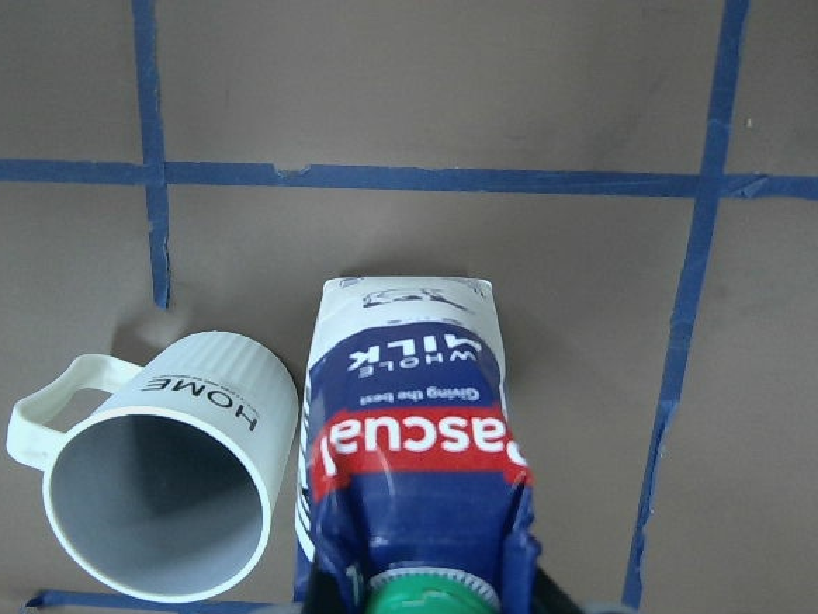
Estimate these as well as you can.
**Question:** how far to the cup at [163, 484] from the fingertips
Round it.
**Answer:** Estimated at 0.18 metres.

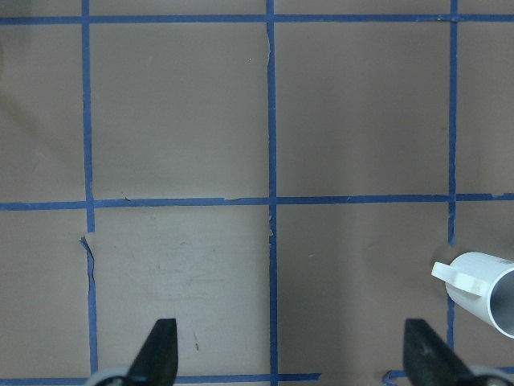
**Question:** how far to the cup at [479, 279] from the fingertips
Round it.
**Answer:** Estimated at 0.35 metres.

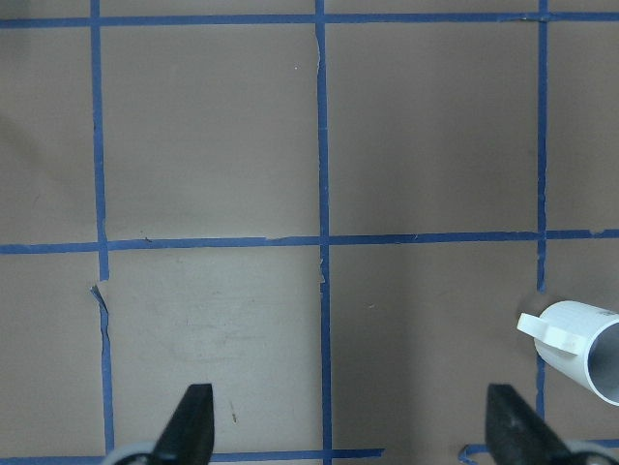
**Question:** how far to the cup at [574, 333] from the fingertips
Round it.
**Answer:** Estimated at 0.35 metres.

